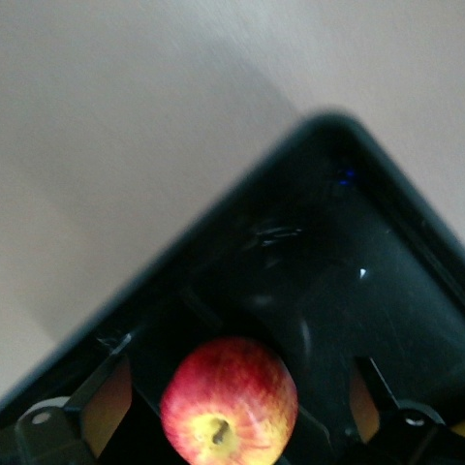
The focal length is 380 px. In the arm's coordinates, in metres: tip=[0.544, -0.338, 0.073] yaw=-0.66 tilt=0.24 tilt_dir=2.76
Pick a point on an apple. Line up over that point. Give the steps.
Apple: pixel (229, 399)
Spot straight below the gripper: (275, 314)
Offset right in the image: about -0.011 m
Offset up in the image: about -0.021 m
Image right, in the arm's axes = (cos(yaw), sin(yaw)) = (cos(-0.66), sin(-0.66)) = (0.790, -0.613)
Image up, in the arm's axes = (-sin(yaw), cos(yaw)) = (0.613, 0.790)
Move = offset right * image right + offset up * image up = -0.011 * (0.790, -0.613) + (-0.021) * (0.613, 0.790) = (-0.022, -0.010) m
Goal = tip + move = (0.544, -0.338) + (-0.022, -0.010) = (0.522, -0.348) m
Length of the move = sqrt((-0.022)^2 + (-0.010)^2) = 0.024 m
Lined up before the move (within 0.02 m)? 0.024 >= 0.02, so no
